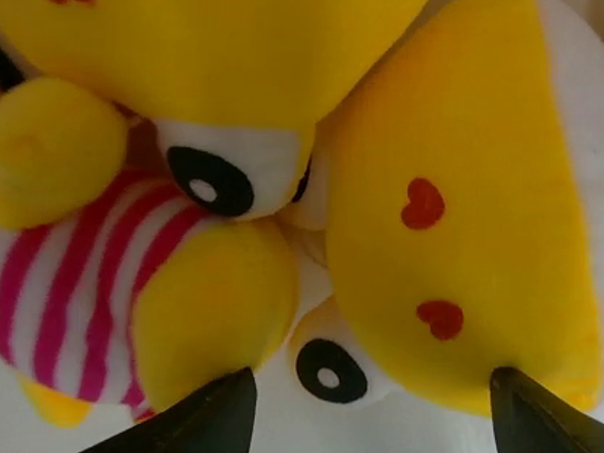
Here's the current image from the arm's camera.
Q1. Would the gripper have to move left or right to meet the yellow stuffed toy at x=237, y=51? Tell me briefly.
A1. Measured against the claw, the yellow stuffed toy at x=237, y=51 lies left.

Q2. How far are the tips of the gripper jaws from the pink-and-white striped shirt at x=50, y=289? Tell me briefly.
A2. Right now, the pink-and-white striped shirt at x=50, y=289 is 8.2 cm from the gripper tips.

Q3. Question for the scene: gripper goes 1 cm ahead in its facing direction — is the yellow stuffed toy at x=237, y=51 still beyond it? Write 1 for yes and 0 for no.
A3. 1

